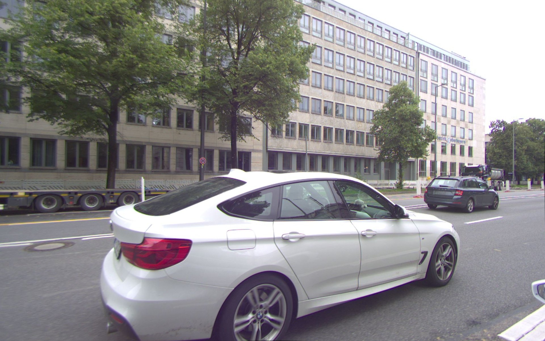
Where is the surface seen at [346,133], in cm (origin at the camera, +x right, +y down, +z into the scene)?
(921, -473, 3567)

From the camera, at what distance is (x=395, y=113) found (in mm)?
29324

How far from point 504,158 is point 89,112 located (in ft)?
285

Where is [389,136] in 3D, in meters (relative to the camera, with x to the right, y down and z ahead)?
(12.45, -3.72, 30.41)

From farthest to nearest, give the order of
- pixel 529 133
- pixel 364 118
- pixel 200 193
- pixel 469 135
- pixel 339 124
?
pixel 529 133 > pixel 469 135 > pixel 364 118 > pixel 339 124 > pixel 200 193

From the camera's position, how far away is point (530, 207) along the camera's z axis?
1251cm

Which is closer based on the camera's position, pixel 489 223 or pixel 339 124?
pixel 489 223

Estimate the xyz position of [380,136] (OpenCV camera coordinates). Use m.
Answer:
(12.77, -4.17, 33.58)

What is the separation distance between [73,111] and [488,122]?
88.9 meters

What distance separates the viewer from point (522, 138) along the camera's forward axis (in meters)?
76.4

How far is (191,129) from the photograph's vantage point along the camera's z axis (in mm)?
25145

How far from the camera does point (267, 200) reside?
2.48 meters

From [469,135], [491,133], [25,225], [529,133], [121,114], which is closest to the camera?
[25,225]

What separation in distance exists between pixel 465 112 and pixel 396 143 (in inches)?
1181

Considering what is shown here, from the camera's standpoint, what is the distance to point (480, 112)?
5455 cm

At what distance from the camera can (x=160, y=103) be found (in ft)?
43.9

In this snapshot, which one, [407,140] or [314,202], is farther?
[407,140]

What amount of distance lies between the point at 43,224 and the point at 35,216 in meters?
2.38

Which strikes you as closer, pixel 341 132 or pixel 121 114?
pixel 121 114

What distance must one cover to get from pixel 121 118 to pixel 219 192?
22939mm

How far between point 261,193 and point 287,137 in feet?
93.1

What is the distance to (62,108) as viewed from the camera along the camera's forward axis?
1365cm

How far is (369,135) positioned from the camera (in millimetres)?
38215
